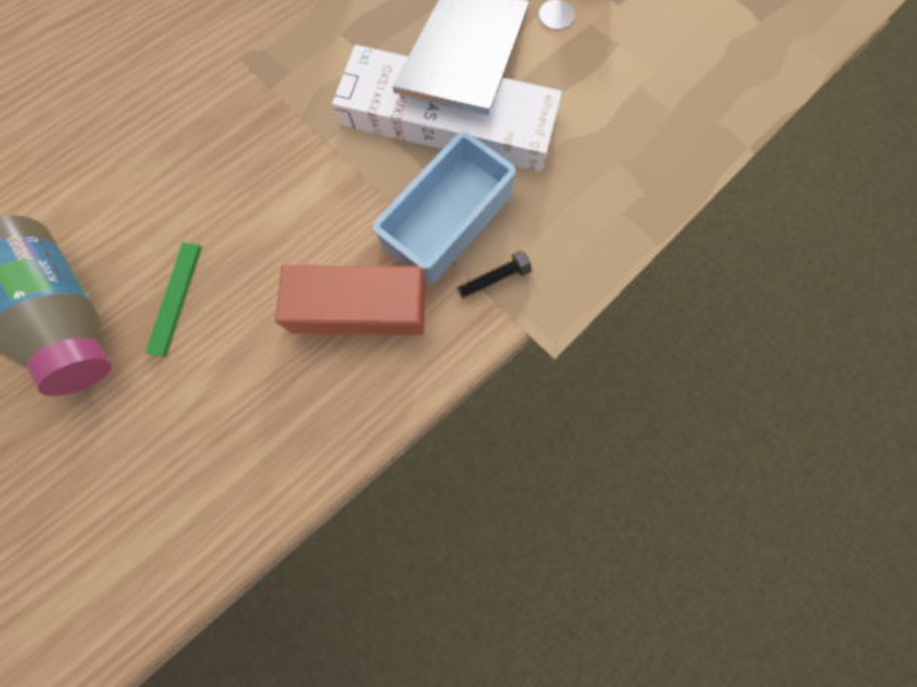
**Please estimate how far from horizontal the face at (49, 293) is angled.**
47°

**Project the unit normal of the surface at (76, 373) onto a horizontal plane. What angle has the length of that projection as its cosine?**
0°

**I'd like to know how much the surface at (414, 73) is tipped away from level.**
15°

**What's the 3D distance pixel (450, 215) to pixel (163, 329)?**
16.8cm

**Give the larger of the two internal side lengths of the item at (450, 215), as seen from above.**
7.1cm

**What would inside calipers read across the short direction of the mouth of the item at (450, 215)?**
3.3cm

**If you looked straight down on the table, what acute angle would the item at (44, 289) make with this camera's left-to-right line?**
54°

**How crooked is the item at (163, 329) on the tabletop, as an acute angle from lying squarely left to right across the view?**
80°

